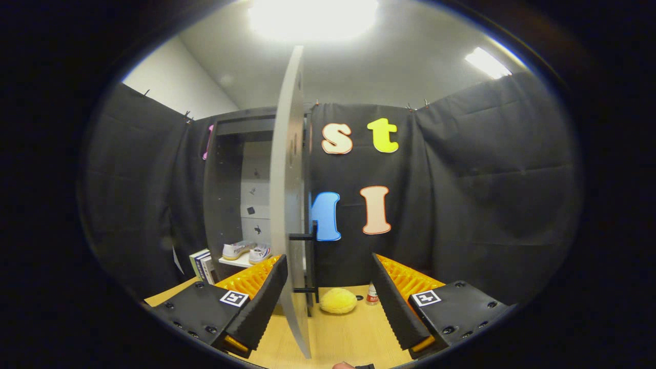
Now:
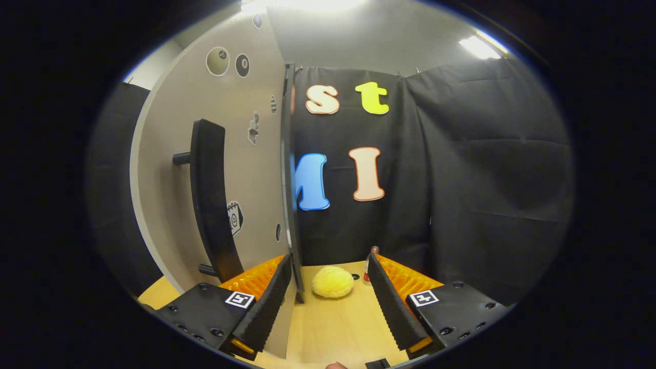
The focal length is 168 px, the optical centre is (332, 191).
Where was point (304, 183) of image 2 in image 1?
[319, 218]
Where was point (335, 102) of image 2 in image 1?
[349, 142]
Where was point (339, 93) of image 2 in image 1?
[352, 131]
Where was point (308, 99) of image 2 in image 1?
[324, 139]
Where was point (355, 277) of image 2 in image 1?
[359, 297]
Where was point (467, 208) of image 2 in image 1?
[466, 239]
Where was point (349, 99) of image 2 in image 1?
[362, 137]
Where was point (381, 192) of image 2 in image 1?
[388, 227]
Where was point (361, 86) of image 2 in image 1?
[373, 123]
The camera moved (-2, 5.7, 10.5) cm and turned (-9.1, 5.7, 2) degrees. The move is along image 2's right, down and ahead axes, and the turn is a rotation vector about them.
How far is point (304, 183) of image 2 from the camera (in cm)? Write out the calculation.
Match in image 1: (319, 218)
Lens distortion: small
Without the rotation = (319, 218) rotated by (9.1, -5.7, -2) degrees = (303, 192)
Parallax in y = 192 - 183 = 9 px, too small to triangulate
Depth: about 69.4 cm
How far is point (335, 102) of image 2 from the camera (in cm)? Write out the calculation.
Match in image 1: (349, 142)
Lens distortion: too large to triangulate
Depth: about 70.5 cm
